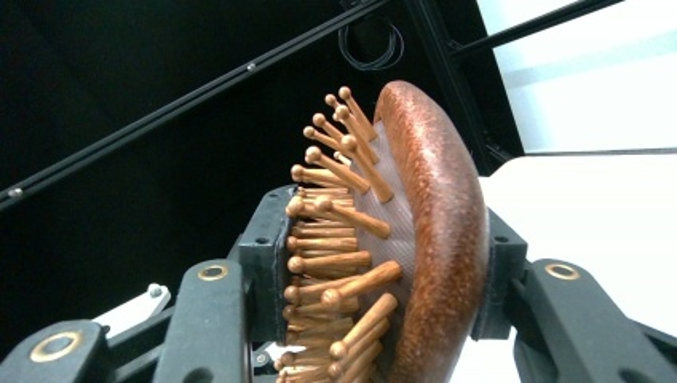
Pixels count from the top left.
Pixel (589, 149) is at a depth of 143 cm.
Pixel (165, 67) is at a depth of 109 cm.
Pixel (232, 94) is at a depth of 118 cm.
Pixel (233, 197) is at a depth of 125 cm.
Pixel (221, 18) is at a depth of 114 cm.
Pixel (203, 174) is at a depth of 119 cm.
